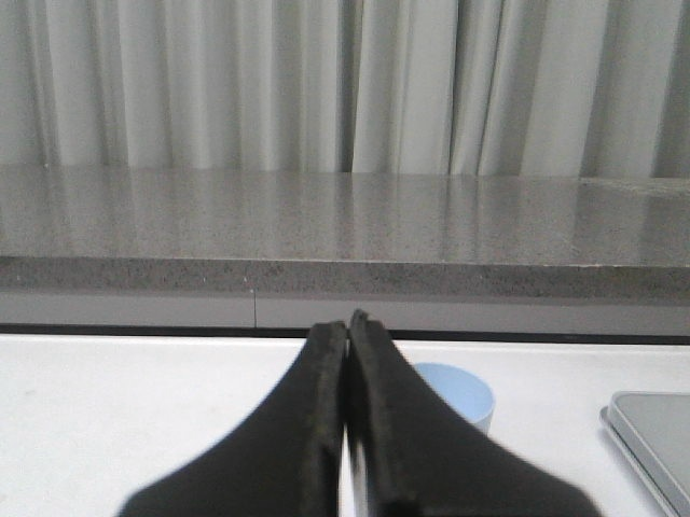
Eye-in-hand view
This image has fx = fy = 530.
**Question:** Seen from the camera, which is farther off, the cup located at 463,391 or the spot at 366,179?
[A] the cup located at 463,391 [B] the spot at 366,179
**Answer:** B

**Question:** Need depth of the spot at 457,139 from the camera.
[A] 8.77 metres [B] 2.28 metres [C] 4.48 metres [D] 1.16 metres
**Answer:** D

**Question:** Which would the camera see as farther away: the spot at 535,283 or the spot at 344,131?
[A] the spot at 344,131 [B] the spot at 535,283
**Answer:** A

**Question:** how far between the cup located at 463,391 and the spot at 604,469
[A] 0.51 metres [B] 0.06 metres [C] 0.13 metres [D] 0.26 metres
**Answer:** C

**Question:** What's the depth of the spot at 604,469 in this frame?
[A] 0.21 metres [B] 0.40 metres
**Answer:** B

**Question:** Can you measure the spot at 344,131 to the spot at 58,53?
[A] 0.30 metres [B] 0.15 metres [C] 0.60 metres
**Answer:** C

